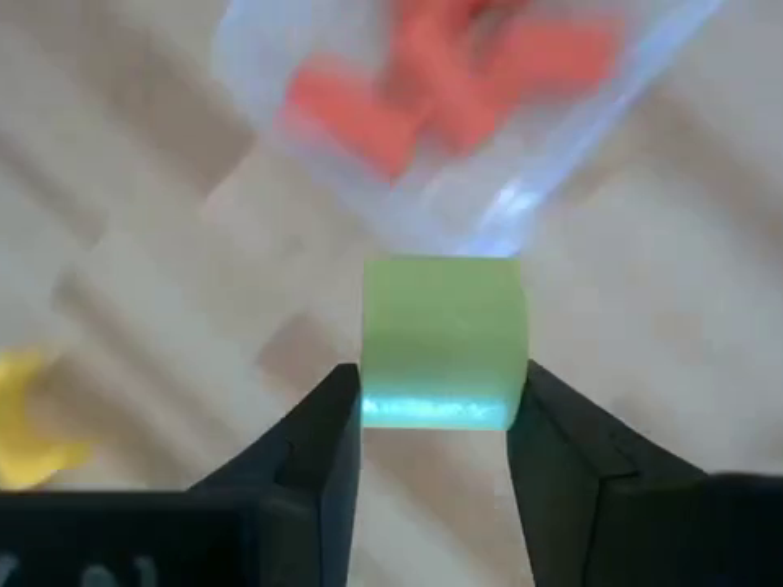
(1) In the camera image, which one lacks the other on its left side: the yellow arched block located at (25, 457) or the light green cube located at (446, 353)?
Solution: the yellow arched block
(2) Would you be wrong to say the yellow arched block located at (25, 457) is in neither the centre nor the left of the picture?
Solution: yes
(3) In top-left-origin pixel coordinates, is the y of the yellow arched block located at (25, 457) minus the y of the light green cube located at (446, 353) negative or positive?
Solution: positive
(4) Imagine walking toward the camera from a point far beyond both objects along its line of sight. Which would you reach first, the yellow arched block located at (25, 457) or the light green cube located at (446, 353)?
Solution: the yellow arched block
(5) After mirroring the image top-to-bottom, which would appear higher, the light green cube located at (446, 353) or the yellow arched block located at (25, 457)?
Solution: the yellow arched block
